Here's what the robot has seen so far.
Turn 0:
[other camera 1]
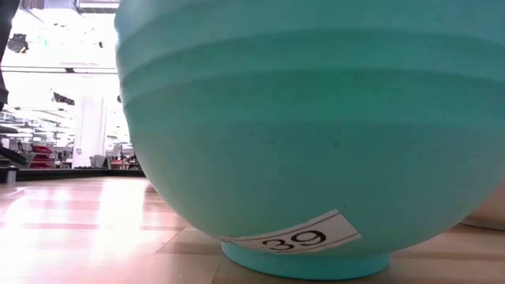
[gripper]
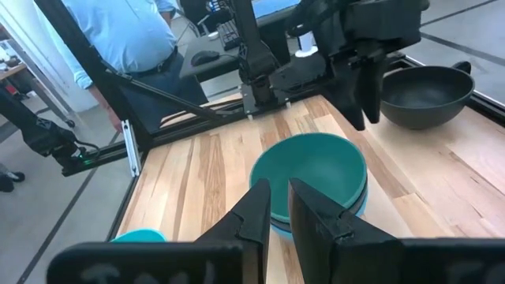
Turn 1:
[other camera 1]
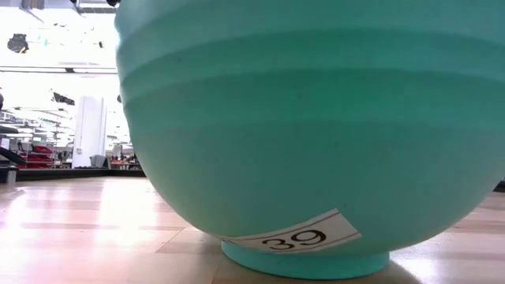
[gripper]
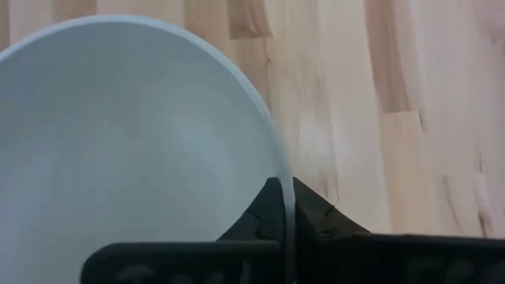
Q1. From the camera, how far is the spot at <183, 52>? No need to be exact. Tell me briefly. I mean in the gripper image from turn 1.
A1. Around 113 millimetres.

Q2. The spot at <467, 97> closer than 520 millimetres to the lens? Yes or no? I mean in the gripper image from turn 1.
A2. Yes.

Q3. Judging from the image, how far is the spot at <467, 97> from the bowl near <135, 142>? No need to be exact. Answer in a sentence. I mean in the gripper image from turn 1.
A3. It comes to 286 millimetres.

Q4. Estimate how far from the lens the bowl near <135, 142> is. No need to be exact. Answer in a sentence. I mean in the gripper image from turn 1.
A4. I'd estimate 147 millimetres.

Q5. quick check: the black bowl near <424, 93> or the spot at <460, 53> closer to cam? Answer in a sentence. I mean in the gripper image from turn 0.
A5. The black bowl near <424, 93> is in front.

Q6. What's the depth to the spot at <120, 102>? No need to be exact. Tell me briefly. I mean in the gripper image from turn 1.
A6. Roughly 139 millimetres.

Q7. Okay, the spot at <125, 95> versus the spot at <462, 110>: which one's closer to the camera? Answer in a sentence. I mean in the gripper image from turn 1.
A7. The closer one is the spot at <125, 95>.

